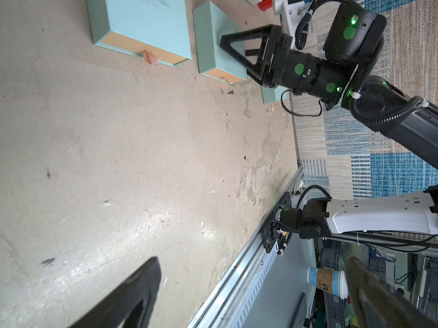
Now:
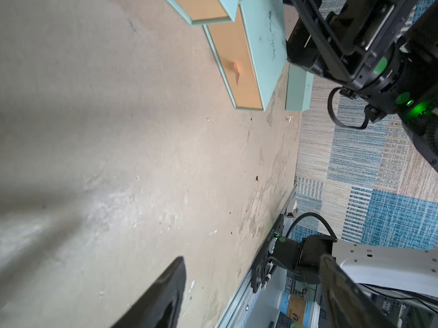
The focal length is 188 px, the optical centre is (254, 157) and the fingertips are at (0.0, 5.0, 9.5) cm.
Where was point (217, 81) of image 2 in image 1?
[191, 94]
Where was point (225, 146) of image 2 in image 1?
[208, 134]
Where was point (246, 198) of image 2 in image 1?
[237, 171]
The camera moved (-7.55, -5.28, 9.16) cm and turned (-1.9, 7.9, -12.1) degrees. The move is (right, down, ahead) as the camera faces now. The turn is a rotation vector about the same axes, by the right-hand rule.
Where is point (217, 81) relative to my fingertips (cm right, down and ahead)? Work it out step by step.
Match in image 1: (191, 94)
Lens distortion: small
With the camera's turn undone = (191, 94) rotated by (1.9, -7.9, 12.1) degrees = (176, 68)
Parallax in x = 176 − 217 = -41 px
Pixels from centre = 176 − 254 = -78 px
Depth = (focal length × move right − pixels from centre × move ahead) / parallax = (188 × (-7.55) − (-78) × 9.16) / (-41) = (-1419.4 − (-714.48)) / (-41) = -704.92 / (-41) = 17.2 cm
Right of the camera ≈ -3.4 cm
Down from the camera ≈ -6.5 cm
Offset = (right, down, depth) − fingertips = (-3.4, -6.5, 17.2) − (0.0, 5.0, 9.5) = (-3.4, -11.5, 7.7) cm
Would the fingertips close on that exact spot? no
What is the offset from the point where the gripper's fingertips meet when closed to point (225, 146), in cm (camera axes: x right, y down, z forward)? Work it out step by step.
Match in image 1: (208, 134)
Lens distortion: small
With the camera's turn undone = (208, 134) rotated by (1.9, -7.9, 12.1) degrees = (186, 114)
Parallax in x = 186 − 225 = -39 px
Pixels from centre = 186 − 254 = -68 px
Depth = (focal length × move right − pixels from centre × move ahead) / parallax = (188 × (-7.55) − (-68) × 9.16) / (-39) = (-1419.4 − (-622.88)) / (-39) = -796.52 / (-39) = 20.4 cm
Right of the camera = (x − centre x) × depth / focal length = (225 − 254) × 20.4 / 188 = -3.1 cm
Down from the camera = (y − centre y) × depth / focal length = (146 − 157) × 20.4 / 188 = -1.2 cm
Offset = (right, down, depth) − fingertips = (-3.1, -1.2, 20.4) − (0.0, 5.0, 9.5) = (-3.1, -6.2, 10.9) cm
Would the fingertips close on that exact spot? no
